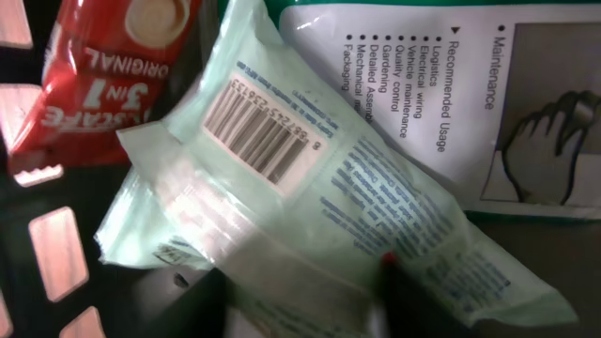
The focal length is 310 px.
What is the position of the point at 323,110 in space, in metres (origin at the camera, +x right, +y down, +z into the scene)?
(0.005, -0.015, 0.079)

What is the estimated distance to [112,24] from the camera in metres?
0.069

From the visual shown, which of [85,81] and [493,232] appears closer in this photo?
[85,81]

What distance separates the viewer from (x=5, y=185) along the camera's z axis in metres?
0.079

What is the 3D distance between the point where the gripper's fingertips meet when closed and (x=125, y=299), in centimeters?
7.2

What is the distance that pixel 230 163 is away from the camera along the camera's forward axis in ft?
0.260

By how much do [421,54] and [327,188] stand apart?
0.046m

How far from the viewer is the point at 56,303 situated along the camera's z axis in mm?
93

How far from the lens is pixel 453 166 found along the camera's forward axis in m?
0.092

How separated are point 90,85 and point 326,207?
66mm

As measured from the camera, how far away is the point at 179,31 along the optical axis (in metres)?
0.080

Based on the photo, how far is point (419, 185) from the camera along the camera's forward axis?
3.28 inches

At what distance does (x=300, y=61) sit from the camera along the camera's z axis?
82 mm

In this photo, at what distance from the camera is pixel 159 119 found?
95 millimetres

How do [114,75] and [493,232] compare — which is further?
[493,232]

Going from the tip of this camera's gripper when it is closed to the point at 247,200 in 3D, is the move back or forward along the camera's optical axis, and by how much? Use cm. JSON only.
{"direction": "back", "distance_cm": 1.7}

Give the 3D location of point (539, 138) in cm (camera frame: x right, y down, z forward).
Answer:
(6.8, -0.9, 8.6)

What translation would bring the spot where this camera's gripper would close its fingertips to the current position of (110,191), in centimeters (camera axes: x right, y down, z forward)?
(-6.4, -2.7, 0.6)

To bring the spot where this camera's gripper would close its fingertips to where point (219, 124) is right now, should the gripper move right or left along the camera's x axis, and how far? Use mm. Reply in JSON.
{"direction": "left", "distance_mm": 21}

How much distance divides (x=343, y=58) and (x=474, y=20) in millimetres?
36

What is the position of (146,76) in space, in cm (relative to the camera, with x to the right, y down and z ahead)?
(-4.2, -2.5, 8.2)

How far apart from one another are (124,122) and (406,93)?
0.082 metres

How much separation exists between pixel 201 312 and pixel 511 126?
0.097 metres

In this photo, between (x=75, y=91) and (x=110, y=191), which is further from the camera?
(x=110, y=191)

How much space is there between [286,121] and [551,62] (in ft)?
0.240
